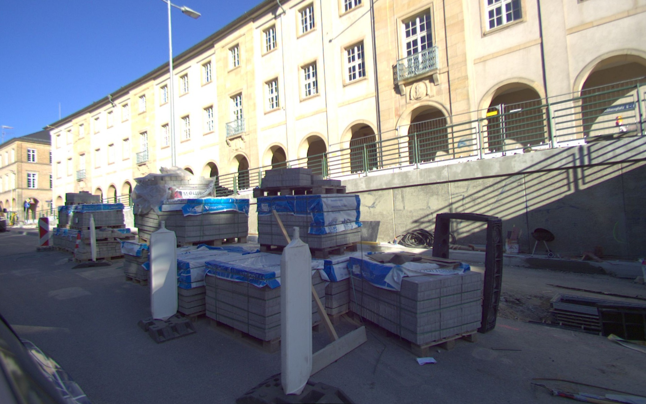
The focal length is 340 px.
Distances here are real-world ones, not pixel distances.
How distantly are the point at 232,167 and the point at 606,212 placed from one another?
73.5 ft

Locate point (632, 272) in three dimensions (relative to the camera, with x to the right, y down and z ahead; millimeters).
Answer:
(6656, 1483, 7117)

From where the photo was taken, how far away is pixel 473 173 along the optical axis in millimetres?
9816

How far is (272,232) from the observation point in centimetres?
463

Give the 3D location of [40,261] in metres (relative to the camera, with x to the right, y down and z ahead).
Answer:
(-7.79, 1.67, 9.43)

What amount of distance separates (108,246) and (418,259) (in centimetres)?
874

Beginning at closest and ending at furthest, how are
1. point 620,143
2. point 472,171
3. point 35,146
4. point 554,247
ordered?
1. point 620,143
2. point 554,247
3. point 472,171
4. point 35,146

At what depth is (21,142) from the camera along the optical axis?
174 feet

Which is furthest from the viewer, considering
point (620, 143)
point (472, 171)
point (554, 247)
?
point (472, 171)

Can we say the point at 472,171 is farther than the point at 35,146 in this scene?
No

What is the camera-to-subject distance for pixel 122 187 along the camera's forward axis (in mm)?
35861

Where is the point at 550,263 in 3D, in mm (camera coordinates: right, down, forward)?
(5633, 1477, 8126)

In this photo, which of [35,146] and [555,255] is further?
[35,146]

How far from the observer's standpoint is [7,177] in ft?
179

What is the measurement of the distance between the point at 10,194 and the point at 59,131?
19038 mm

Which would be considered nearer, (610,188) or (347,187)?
(347,187)

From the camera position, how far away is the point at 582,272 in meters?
7.60

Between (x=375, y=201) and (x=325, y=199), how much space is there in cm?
817

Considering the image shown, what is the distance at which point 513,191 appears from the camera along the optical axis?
9297 mm

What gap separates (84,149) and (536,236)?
4751 cm

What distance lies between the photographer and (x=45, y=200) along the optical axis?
55447 millimetres

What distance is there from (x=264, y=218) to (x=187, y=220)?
4.15ft

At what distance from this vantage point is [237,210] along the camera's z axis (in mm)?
5762
